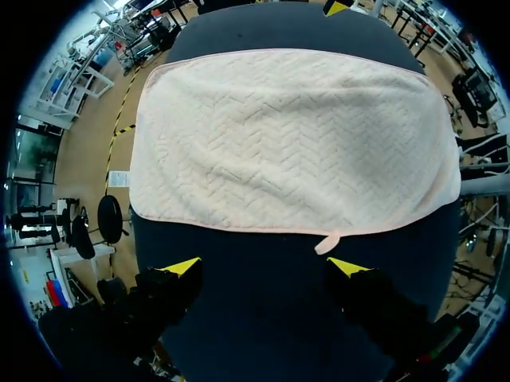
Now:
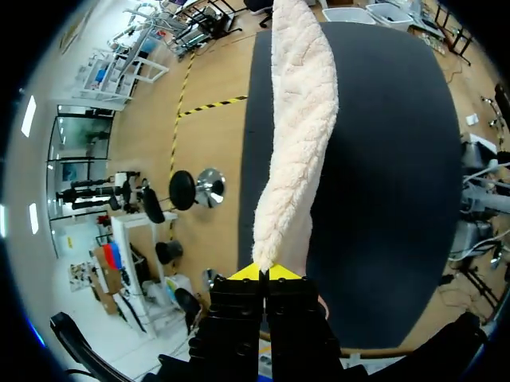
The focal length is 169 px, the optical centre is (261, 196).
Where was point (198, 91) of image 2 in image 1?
[135, 106]
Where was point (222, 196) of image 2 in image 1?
hidden
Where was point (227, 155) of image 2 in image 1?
hidden
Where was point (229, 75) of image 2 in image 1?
hidden
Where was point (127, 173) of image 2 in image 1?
[67, 200]
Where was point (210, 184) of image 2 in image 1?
hidden
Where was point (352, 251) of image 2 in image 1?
[329, 299]
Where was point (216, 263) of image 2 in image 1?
hidden
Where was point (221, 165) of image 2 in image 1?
hidden
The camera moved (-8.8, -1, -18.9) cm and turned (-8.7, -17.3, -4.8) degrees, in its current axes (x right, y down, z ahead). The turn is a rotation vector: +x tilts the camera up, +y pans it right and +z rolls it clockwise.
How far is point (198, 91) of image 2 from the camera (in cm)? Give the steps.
Same point in image 1: (135, 106)
Lens distortion: too large to triangulate
Depth by eye ≈ 141.8 cm
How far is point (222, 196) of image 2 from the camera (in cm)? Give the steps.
Same point in image 1: hidden, so can't triangulate
Depth by eye ≈ 136.9 cm
